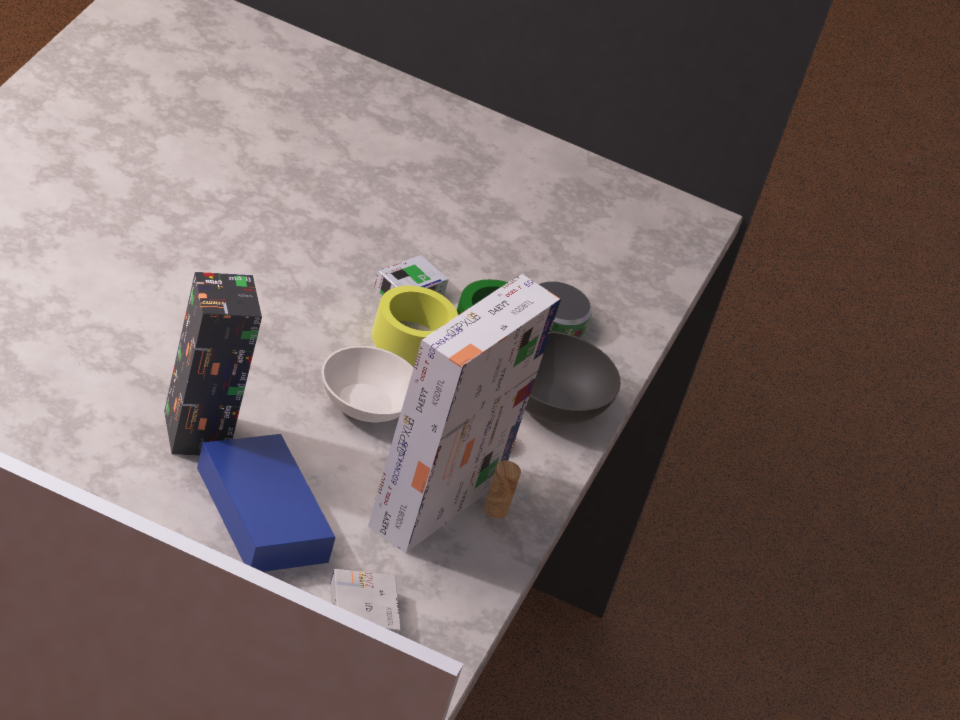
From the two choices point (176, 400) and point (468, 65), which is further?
point (468, 65)

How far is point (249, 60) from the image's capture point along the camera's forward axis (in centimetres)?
386.9

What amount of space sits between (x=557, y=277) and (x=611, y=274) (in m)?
0.080

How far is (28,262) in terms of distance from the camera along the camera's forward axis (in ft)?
11.211

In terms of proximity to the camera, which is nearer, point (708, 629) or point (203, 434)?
point (203, 434)

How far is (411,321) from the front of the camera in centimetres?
350.6

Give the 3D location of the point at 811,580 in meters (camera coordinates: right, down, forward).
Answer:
(0.539, 0.359, 4.534)

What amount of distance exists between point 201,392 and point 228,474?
98mm

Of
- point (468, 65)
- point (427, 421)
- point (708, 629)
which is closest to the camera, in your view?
point (427, 421)

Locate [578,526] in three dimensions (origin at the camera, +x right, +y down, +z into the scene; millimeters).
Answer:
(151, 255, 4265)

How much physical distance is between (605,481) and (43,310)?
113.2 cm

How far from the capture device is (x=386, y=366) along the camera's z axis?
3.387 meters

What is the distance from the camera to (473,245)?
3661 millimetres

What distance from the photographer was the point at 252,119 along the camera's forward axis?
3762mm

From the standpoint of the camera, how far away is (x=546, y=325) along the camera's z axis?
3.145 metres

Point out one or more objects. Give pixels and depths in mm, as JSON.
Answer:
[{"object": "bowl", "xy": [572, 381], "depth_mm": 3475}]

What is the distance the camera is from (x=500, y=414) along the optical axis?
10.437 feet

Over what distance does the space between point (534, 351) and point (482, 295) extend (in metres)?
0.377
